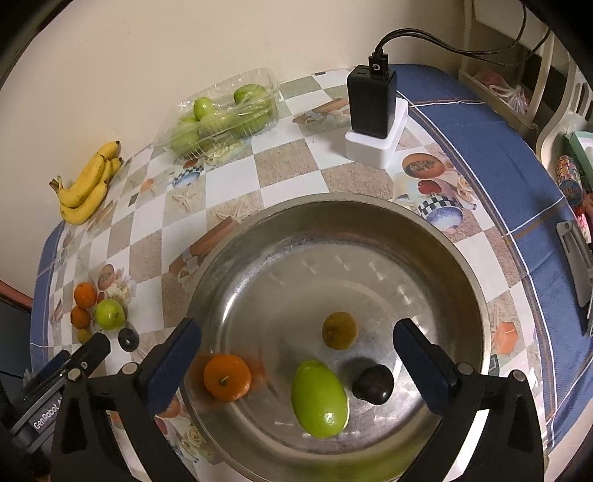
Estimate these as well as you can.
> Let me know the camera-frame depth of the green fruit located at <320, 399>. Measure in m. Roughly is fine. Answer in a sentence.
In this image, the depth of the green fruit located at <320, 399> is roughly 0.12 metres.
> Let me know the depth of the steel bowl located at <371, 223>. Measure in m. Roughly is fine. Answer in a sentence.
In this image, the depth of the steel bowl located at <371, 223> is roughly 0.17 metres.
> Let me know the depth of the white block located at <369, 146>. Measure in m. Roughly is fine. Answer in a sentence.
In this image, the depth of the white block located at <369, 146> is roughly 0.20 metres.
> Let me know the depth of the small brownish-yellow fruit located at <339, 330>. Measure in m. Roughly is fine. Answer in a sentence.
In this image, the depth of the small brownish-yellow fruit located at <339, 330> is roughly 0.14 metres.
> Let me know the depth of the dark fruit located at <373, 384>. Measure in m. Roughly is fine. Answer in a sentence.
In this image, the depth of the dark fruit located at <373, 384> is roughly 0.13 metres.
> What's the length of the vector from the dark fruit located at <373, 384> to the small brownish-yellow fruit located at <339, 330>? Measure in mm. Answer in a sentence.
The direct distance between the dark fruit located at <373, 384> and the small brownish-yellow fruit located at <339, 330> works out to 44 millimetres.
